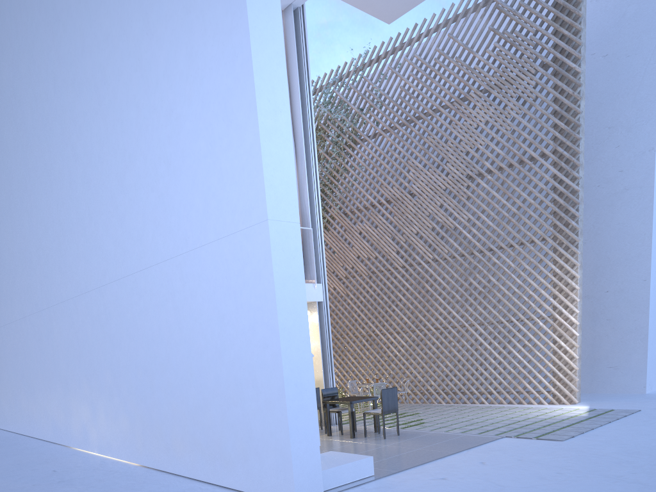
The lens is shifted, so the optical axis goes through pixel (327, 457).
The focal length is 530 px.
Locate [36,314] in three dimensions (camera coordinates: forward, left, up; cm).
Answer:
(541, 300, 148)

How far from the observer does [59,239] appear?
14.7 ft

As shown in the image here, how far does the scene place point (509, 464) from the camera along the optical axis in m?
3.23

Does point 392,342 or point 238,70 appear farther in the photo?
point 392,342

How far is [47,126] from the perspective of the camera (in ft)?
13.7

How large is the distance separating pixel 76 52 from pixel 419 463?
3588 millimetres

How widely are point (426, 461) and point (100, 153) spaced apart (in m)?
3.03

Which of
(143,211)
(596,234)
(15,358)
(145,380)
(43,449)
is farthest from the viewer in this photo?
(15,358)

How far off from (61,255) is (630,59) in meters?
5.89

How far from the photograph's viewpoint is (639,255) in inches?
221

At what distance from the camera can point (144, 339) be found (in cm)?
365

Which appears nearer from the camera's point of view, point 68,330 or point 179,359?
point 179,359

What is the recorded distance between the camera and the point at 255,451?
2893 millimetres

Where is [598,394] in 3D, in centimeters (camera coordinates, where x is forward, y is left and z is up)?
(613, -315, 74)

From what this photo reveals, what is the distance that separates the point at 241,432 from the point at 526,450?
193 cm

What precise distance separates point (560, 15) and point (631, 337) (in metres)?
3.15

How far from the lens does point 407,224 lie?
626 cm

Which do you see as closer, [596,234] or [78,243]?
[78,243]

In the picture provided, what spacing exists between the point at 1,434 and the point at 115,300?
4590mm

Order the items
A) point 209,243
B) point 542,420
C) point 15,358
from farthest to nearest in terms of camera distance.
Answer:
point 15,358 > point 542,420 > point 209,243

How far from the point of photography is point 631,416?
4.50m

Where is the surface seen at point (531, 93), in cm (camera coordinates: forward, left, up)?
(511, -197, 354)

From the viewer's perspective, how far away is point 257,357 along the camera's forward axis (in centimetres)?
271
